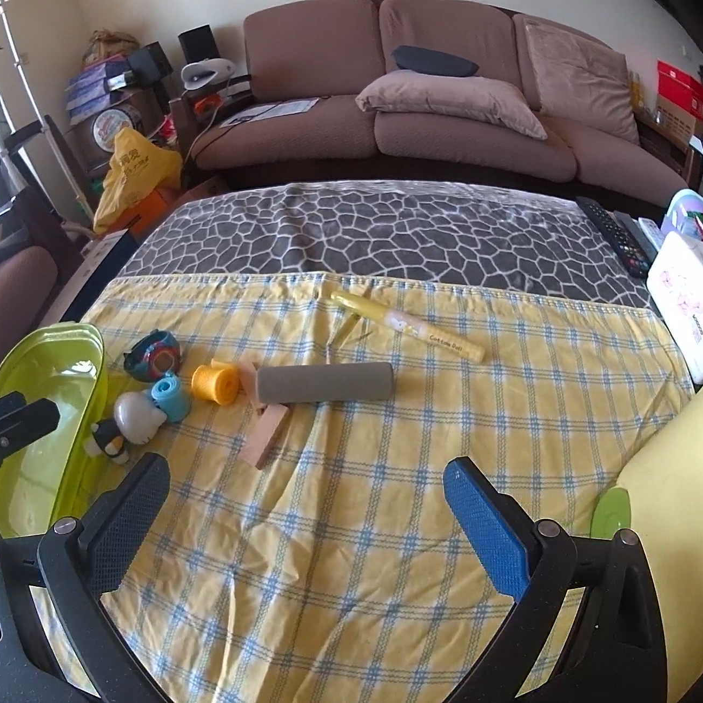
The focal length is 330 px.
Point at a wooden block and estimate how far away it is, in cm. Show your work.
Location: (262, 438)
Edge pixels: (248, 464), (278, 404)
Apparent size = sqrt((278 - 248)**2 + (464 - 404)**2) = 67 px
True size ~ 5.0 cm
Depth = focal length * true size / apparent size = 330 * 5.0 / 67 = 24.6 cm
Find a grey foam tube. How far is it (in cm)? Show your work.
Location: (319, 382)
Edge pixels: (256, 385), (393, 380)
Apparent size = sqrt((393 - 256)**2 + (385 - 380)**2) = 137 px
True size ~ 9.8 cm
Depth = focal length * true size / apparent size = 330 * 9.8 / 137 = 23.6 cm
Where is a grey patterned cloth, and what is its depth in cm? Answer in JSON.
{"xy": [421, 230], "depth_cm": 37.1}
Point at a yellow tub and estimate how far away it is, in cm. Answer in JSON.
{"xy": [58, 362], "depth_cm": 32.0}
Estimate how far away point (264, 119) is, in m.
0.858
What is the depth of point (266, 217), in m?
0.445
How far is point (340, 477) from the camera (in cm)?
21.8
